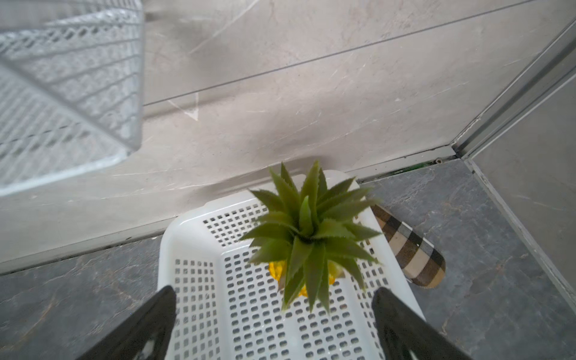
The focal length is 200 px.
Straight-line check: does the white perforated basket @ [232, 323] lie within 500 mm of the fingertips? (Y/N)
Answer:
Y
Would you say the pineapple @ [307, 236] is farther from the viewer than the white perforated basket @ [232, 323], or closer to the viewer?
Answer:
Closer
Should the gripper translate right or left in the image frame to increase separation from the pineapple @ [307, 236]?
Answer:
Left
